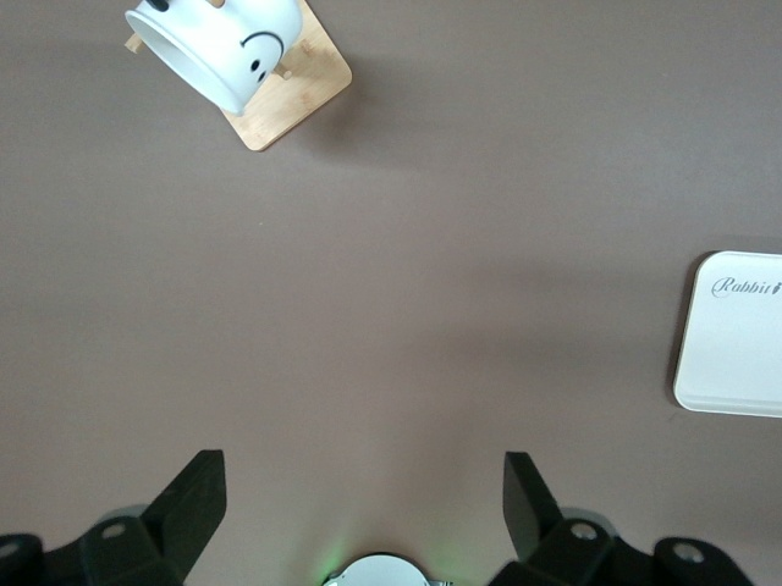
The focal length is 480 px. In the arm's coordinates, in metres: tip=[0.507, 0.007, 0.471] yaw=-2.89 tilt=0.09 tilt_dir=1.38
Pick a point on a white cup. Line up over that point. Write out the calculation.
White cup: at (224, 49)
Where the gripper would land: (401, 283)
Offset right in the picture ≈ -0.106 m
Offset up in the picture ≈ 0.201 m
Picture right, in the arm's axes = (cos(yaw), sin(yaw)) = (cos(-2.89), sin(-2.89)) = (-0.969, -0.249)
Picture up, in the arm's axes = (-sin(yaw), cos(yaw)) = (0.249, -0.969)
Move = offset right * picture right + offset up * picture up = -0.106 * (-0.969, -0.249) + 0.201 * (0.249, -0.969) = (0.153, -0.168) m
Target = tip + move = (0.507, 0.007) + (0.153, -0.168) = (0.660, -0.161) m
Distance to move = sqrt(0.153^2 + (-0.168)^2) = 0.227 m
Lined up before moving (within 0.02 m)? 0.227 >= 0.02, so no
